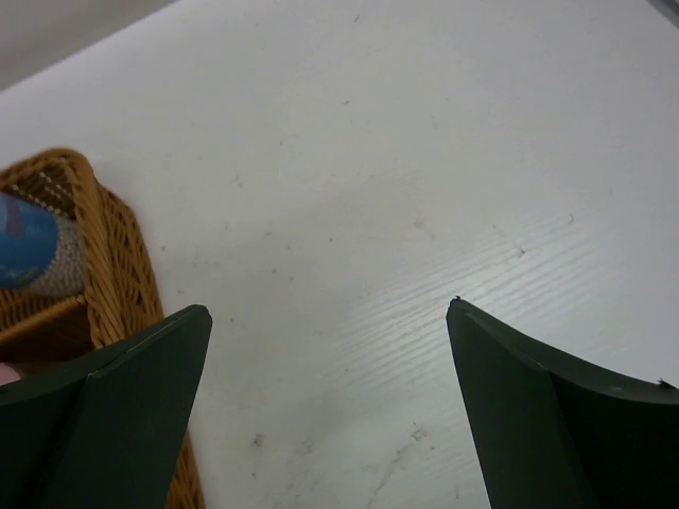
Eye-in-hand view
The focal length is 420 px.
Q1. how far behind the surface at 353,344, depth-wise, is the surface at 417,37?
A1. 7.7 cm

Q2. How much distance separates the camera from the surface at 385,110?
A2. 31.9 cm

Q3. Say which is more distant from the camera: the surface at 229,220 or the surface at 340,437.
A3. the surface at 229,220

